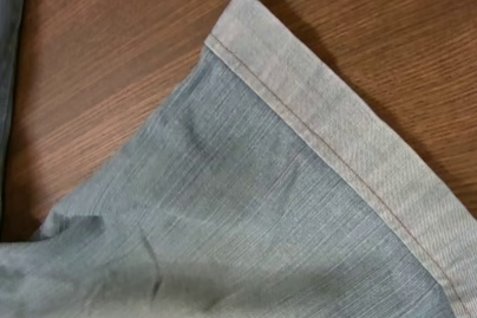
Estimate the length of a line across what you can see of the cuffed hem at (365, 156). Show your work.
Real span ≈ 3.5 cm
Edges: (342, 178), (394, 131)
Span in pixels = √((394 − 342)² + (178 − 131)²) = 70 px
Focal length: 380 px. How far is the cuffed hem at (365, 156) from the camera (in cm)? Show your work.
Depth = focal length × real span / span in pixels = 380 × 3.5 / 70 = 19.0 cm
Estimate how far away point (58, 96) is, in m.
0.26
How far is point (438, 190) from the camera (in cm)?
18.5
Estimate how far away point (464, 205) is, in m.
0.18
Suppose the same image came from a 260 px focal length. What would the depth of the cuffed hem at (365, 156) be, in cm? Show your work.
Depth = focal length × real span / span in pixels = 260 × 3.5 / 70 = 13.0 cm
